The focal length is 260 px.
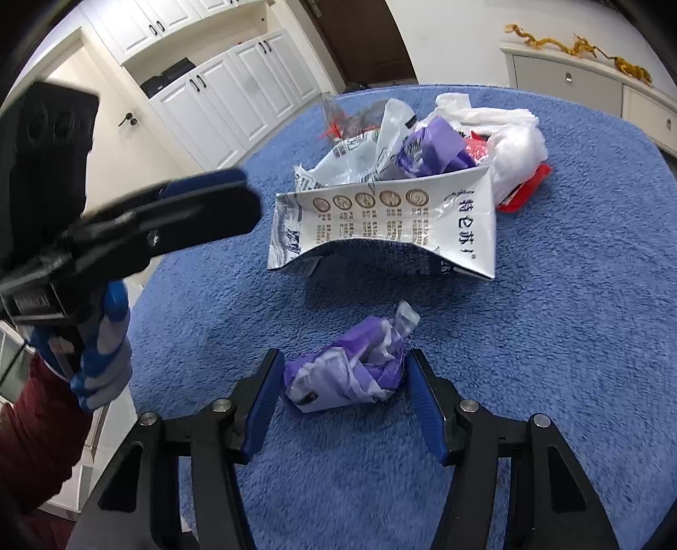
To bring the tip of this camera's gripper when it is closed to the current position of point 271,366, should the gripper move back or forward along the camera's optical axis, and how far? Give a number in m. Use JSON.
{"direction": "back", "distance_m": 0.028}

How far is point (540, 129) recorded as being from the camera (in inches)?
6.71

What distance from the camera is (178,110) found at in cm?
115.8

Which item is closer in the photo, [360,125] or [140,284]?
[360,125]

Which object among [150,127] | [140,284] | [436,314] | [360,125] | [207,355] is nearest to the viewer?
[436,314]

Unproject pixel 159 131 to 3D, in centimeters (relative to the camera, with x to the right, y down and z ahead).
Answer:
(-121.9, -104.4, 116.9)

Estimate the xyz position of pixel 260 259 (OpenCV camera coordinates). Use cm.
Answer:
(-7.1, -2.5, 21.5)

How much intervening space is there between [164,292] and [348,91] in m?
2.166

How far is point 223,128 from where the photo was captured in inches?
58.34

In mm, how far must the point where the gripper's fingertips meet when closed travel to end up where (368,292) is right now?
45

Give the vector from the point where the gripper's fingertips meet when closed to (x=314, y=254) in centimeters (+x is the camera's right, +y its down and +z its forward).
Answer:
(-1.7, -5.5, 1.3)

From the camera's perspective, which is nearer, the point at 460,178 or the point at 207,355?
the point at 460,178

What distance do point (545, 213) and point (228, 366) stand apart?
0.243m

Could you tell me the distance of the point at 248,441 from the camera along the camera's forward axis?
64 mm

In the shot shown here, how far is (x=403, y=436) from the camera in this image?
10.5cm

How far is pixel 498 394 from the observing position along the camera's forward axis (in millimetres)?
96

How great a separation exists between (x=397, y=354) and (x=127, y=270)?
4.35 inches

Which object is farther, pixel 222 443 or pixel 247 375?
pixel 247 375

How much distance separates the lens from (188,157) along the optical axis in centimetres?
137.7

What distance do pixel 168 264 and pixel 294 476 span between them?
322 millimetres

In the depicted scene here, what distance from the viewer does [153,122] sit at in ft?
3.574

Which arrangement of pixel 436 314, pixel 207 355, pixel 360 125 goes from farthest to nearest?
pixel 360 125 > pixel 207 355 > pixel 436 314

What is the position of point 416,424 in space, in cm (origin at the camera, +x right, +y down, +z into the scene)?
(3.3, 6.2, 10.6)

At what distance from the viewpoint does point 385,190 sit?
119 mm

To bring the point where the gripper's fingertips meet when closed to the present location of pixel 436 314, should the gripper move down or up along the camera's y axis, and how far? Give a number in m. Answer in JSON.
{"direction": "up", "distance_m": 0.023}

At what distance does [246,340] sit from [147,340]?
0.571ft

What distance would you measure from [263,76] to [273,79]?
0.367 feet
